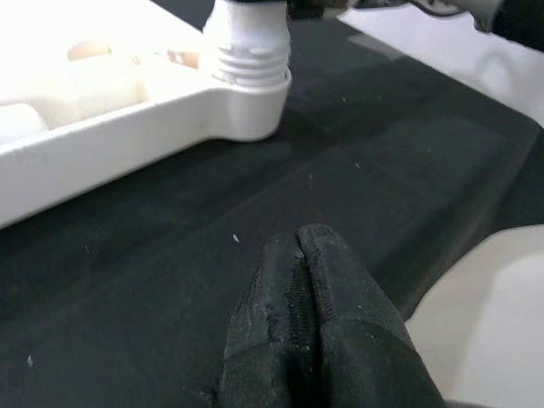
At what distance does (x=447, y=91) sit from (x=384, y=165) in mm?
199

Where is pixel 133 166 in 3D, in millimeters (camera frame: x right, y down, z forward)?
(-81, -22, 205)

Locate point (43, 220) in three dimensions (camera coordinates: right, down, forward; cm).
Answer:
(-11.7, 0.8, 18.1)

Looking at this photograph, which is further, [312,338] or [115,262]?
[115,262]

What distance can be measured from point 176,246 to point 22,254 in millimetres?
70

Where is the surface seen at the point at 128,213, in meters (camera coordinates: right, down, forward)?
(-0.079, 0.005, 0.194)

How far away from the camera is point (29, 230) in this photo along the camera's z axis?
0.175 metres

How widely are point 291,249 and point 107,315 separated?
0.371 ft

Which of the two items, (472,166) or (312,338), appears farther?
(472,166)

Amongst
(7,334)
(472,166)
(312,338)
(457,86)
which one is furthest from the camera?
(457,86)

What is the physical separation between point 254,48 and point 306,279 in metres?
0.180

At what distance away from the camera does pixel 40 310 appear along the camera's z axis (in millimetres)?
151

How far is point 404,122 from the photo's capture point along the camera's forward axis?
1.104 ft

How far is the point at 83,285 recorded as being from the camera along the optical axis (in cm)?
16.2

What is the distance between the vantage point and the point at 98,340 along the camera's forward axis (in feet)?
0.481

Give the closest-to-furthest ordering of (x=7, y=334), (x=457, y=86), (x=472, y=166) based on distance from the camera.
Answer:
1. (x=7, y=334)
2. (x=472, y=166)
3. (x=457, y=86)

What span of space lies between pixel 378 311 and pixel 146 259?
0.141 m

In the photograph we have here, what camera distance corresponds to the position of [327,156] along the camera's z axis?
0.270 m

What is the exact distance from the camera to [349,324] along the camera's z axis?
60mm

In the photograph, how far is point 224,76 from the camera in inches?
8.95

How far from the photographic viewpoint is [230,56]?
217mm

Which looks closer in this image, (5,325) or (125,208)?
(5,325)

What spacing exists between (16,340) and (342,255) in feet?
0.461
